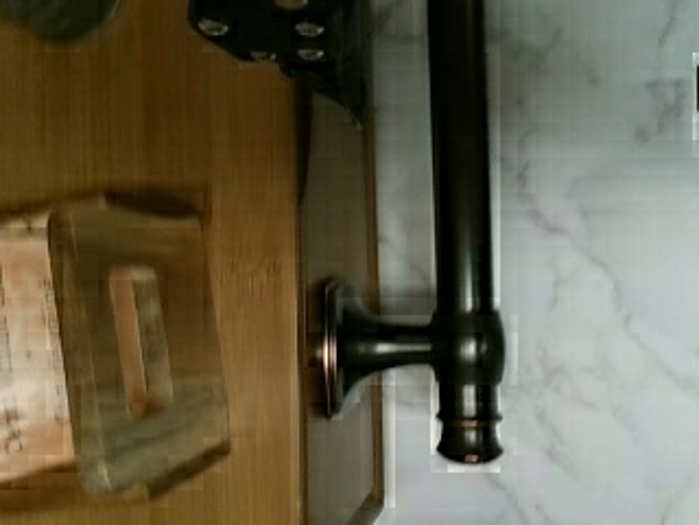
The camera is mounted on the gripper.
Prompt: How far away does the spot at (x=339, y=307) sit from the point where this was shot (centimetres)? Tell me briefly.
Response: From the lens, the spot at (x=339, y=307) is about 23.7 centimetres away.

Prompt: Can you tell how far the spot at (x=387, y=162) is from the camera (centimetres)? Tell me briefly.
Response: The z-distance from the camera to the spot at (x=387, y=162) is 32.8 centimetres.

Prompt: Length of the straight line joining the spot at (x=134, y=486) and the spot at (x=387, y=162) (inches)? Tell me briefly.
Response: The spot at (x=134, y=486) and the spot at (x=387, y=162) are 8.1 inches apart.

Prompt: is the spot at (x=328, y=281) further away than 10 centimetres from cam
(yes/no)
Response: Yes.

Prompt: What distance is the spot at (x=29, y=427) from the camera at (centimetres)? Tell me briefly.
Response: The depth of the spot at (x=29, y=427) is 18.7 centimetres.

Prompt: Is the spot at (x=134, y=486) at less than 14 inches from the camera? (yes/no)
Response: Yes.

